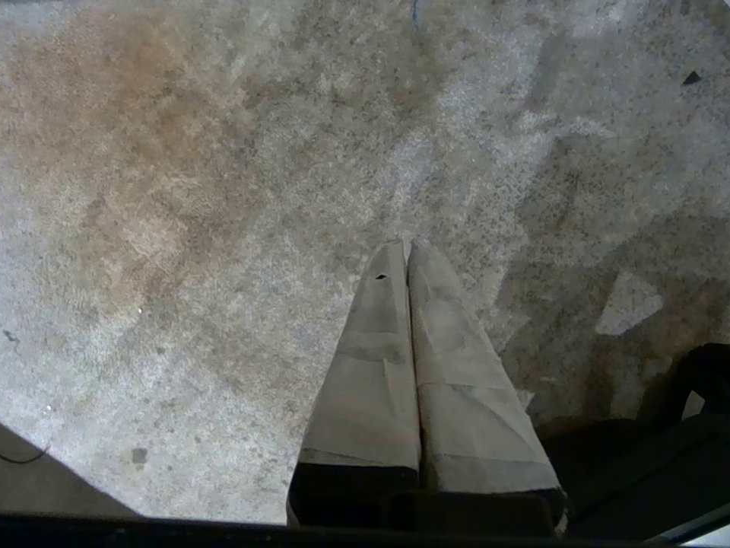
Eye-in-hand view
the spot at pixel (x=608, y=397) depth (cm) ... 51.7
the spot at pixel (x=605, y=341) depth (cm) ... 50.1
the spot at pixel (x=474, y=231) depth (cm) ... 47.8
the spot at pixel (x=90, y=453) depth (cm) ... 55.5
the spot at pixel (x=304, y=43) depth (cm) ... 44.1
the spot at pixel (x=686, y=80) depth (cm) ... 43.9
